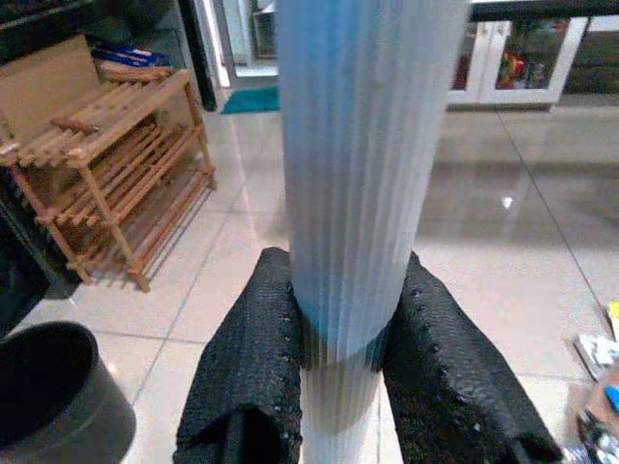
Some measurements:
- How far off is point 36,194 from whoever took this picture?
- approx. 965 millimetres
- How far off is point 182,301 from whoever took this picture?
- approx. 1070 millimetres
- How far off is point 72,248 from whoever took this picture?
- approx. 1073 millimetres
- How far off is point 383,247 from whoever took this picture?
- approx. 60 millimetres
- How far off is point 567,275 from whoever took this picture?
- approx. 1034 millimetres
